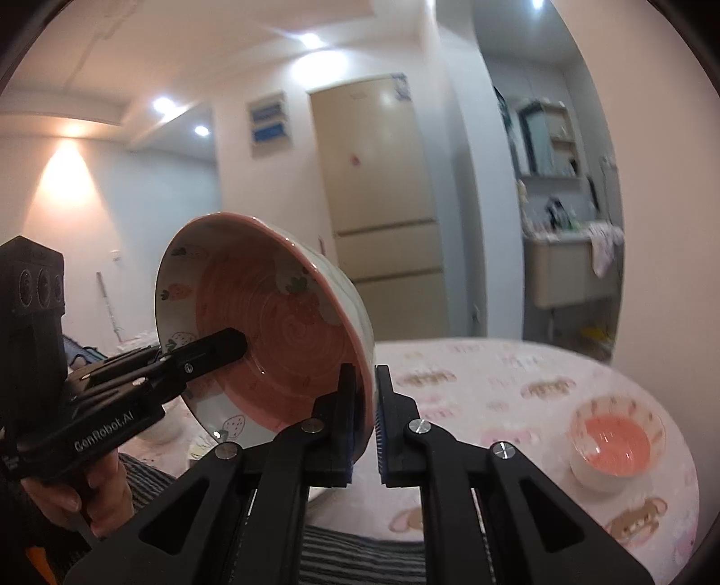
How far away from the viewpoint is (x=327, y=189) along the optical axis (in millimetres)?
1293

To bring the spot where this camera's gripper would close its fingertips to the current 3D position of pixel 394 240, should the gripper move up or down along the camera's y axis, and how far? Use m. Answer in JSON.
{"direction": "up", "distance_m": 0.333}

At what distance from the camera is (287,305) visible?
0.136 m

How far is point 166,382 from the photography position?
10.0 centimetres

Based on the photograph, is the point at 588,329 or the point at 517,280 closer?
the point at 517,280

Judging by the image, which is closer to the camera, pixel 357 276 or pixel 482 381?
pixel 482 381

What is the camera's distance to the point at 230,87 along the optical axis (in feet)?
5.189

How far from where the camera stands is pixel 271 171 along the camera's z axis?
176.6 cm

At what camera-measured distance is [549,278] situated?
1.335m

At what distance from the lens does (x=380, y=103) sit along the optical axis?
1130mm

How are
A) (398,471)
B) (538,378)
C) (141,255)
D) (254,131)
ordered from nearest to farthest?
(398,471) < (538,378) < (254,131) < (141,255)

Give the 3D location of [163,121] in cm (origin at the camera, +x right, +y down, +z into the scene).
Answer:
(-181.6, -167.2, 167.9)

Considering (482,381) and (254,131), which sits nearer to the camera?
(482,381)

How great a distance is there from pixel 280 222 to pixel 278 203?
5.44 inches

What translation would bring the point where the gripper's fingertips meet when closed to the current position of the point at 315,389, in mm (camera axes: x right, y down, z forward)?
(-24, 11, 13)

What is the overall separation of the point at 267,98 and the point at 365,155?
116.2cm

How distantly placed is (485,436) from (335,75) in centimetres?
220.8

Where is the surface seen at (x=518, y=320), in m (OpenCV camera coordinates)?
(0.951, 0.118, 1.441)

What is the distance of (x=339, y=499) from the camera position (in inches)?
9.41

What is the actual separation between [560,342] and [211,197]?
441.0 cm

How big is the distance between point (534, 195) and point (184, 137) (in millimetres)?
3410

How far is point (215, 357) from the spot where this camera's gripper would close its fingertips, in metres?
0.077

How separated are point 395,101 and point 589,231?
138.1 centimetres

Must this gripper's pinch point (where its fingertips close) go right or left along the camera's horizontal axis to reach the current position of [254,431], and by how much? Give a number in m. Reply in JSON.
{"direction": "left", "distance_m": 0.061}

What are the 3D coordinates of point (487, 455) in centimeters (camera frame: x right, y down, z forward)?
(3.7, 4.5, 6.4)

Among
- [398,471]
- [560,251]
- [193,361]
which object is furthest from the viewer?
[560,251]

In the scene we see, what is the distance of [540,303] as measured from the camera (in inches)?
55.58
